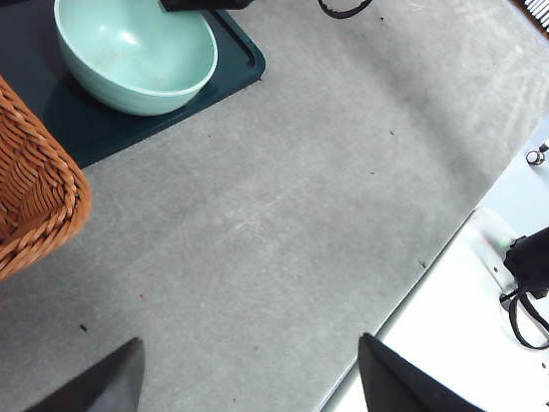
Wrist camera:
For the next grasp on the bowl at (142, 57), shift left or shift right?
left
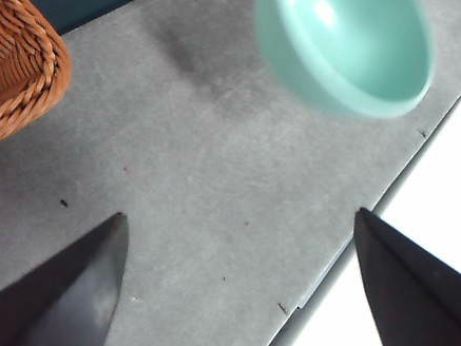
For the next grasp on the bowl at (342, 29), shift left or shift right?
right
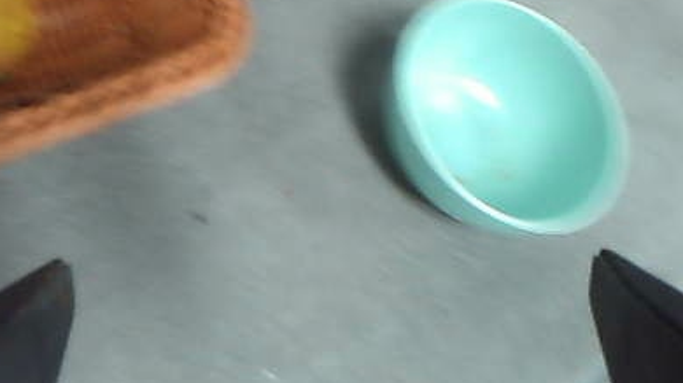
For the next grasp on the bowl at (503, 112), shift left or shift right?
right
